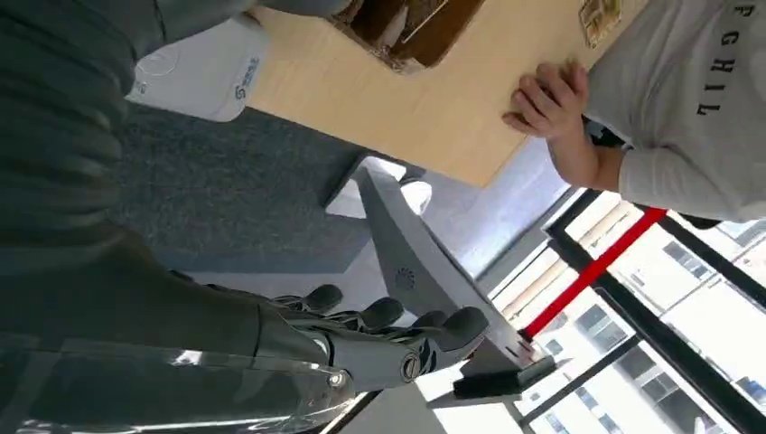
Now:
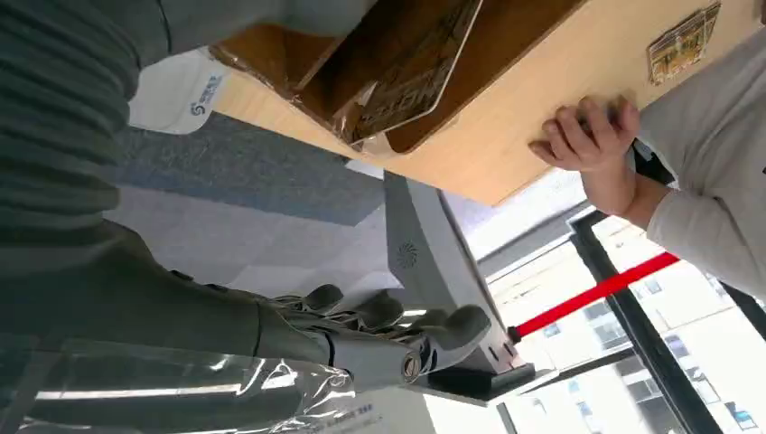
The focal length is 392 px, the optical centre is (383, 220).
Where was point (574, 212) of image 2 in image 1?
[546, 219]
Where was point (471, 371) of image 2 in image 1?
[494, 373]
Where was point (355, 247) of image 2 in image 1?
[348, 295]
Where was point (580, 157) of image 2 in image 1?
[548, 118]
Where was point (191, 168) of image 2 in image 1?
[175, 241]
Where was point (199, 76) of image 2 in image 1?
[243, 53]
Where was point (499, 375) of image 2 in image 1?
[523, 370]
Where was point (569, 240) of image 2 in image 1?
[548, 246]
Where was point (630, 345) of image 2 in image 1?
[632, 333]
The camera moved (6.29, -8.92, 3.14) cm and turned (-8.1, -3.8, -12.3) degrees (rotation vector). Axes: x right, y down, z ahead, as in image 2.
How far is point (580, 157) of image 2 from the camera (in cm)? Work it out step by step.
Same point in image 1: (548, 118)
Lens distortion: small
Corrected for the turn = (548, 118) rotated by (8.1, 3.8, 12.3) degrees = (613, 96)
Shift in y = 96 − 157 = -61 px
Pixels from centre = 96 − 220 = -124 px
Depth = (focal length × move down − pixels from centre × move ahead) ÷ shift = (392 × (-8.92) − (-124) × 3.14) ÷ (-61) = (-3496.64 − (-389.36)) ÷ (-61) = -3107.28 ÷ (-61) = 50.9 cm
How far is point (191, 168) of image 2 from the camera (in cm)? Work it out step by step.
Same point in image 1: (175, 241)
Lens distortion: small
Corrected for the turn = (175, 241) rotated by (8.1, 3.8, 12.3) degrees = (211, 145)
Shift in y = 145 − 168 = -23 px
Pixels from centre = 145 − 220 = -75 px
Depth = (focal length × move down − pixels from centre × move ahead) ÷ shift = (392 × (-8.92) − (-75) × 3.14) ÷ (-23) = (-3496.64 − (-235.5)) ÷ (-23) = -3261.14 ÷ (-23) = 141.8 cm
